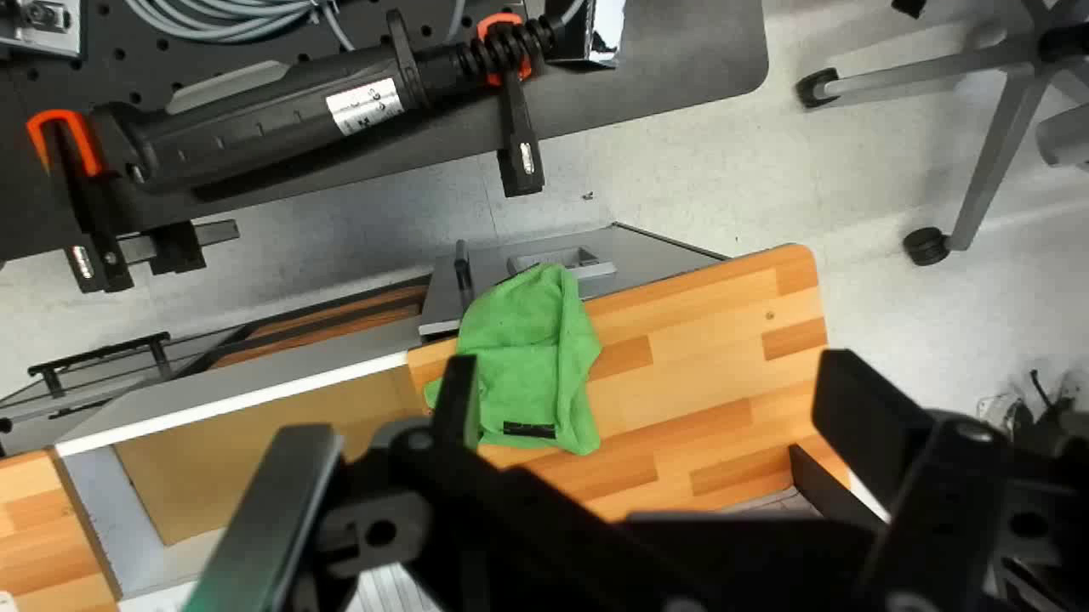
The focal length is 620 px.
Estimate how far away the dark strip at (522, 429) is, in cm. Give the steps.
Actual size: about 4.9 cm
Endpoints: (502, 428), (556, 432)
Apparent size = sqrt((556 - 502)^2 + (432 - 428)^2) = 54 px
Depth = focal length * actual size / apparent size = 620 * 4.9 / 54 = 56.3 cm
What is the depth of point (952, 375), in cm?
127.0
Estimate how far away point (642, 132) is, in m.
1.091
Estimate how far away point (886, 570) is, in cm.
7.5
